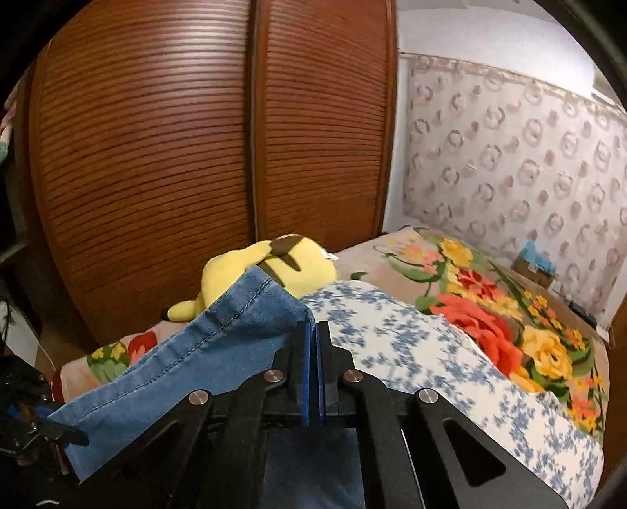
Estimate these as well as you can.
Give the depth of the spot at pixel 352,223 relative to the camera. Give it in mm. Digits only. 1165
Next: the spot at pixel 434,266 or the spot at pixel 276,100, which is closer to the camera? spot at pixel 276,100
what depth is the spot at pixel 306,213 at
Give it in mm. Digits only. 941
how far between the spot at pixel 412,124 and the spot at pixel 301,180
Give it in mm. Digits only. 1517
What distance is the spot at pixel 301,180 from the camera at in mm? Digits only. 859
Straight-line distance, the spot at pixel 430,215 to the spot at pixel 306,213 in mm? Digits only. 1472
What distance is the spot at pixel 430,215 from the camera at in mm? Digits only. 1949
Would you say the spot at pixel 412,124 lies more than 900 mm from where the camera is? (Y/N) Y
